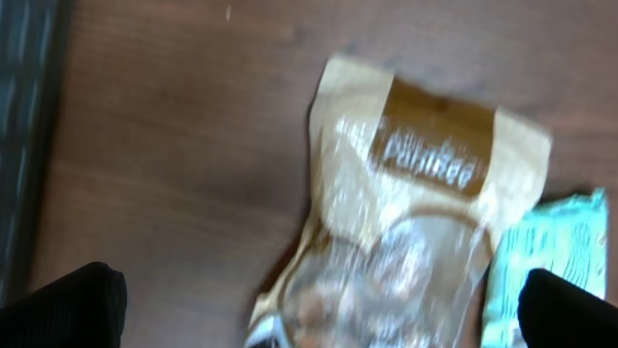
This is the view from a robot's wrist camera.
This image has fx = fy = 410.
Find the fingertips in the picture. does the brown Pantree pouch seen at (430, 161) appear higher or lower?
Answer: Higher
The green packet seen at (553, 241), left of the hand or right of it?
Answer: Right
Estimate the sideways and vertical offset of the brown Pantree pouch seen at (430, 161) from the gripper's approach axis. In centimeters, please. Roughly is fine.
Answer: 7 cm right, then 5 cm down
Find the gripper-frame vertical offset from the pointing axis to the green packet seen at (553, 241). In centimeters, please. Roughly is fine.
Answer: 10 cm down
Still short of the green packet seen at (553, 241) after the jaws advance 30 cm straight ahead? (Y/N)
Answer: N
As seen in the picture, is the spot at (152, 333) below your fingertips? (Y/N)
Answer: Y
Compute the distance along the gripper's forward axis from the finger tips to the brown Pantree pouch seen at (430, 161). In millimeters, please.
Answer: Approx. 146 mm
